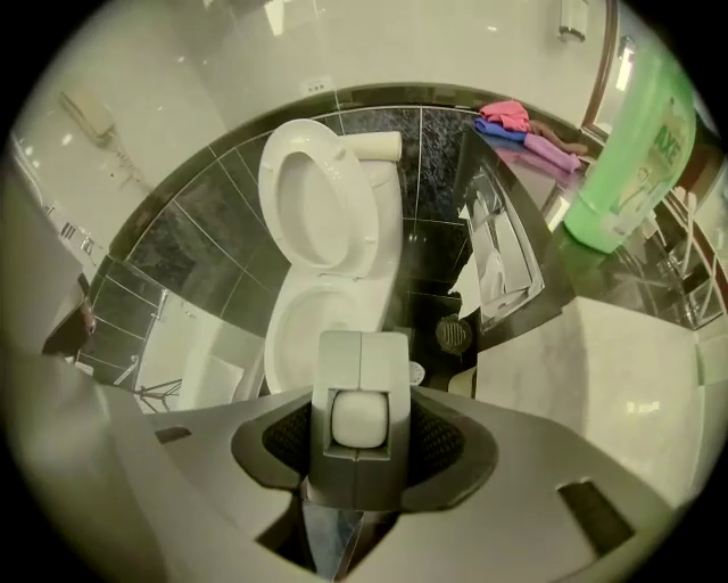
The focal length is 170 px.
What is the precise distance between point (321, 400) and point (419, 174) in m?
0.645

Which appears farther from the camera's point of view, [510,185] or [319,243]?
[319,243]

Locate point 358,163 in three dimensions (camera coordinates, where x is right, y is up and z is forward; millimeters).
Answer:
(-15, 274, 308)

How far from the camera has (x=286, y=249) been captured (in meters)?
0.538

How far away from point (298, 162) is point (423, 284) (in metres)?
0.852

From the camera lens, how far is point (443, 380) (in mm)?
740

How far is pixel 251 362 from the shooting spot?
759 millimetres

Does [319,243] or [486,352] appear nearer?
[486,352]

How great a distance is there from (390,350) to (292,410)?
4.9 cm

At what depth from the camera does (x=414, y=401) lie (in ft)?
0.239

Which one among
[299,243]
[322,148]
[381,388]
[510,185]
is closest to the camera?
[381,388]

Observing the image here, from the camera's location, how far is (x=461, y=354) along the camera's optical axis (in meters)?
0.777

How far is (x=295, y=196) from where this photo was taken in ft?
1.367

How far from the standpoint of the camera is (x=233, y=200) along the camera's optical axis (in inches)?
21.06

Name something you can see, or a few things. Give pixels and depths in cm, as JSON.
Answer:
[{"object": "grey plastic toilet brush", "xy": [454, 334], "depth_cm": 82.6}]

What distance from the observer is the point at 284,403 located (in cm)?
6.5

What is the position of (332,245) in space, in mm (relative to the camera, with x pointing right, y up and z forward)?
(-105, 156, 528)

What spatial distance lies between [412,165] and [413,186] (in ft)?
0.248
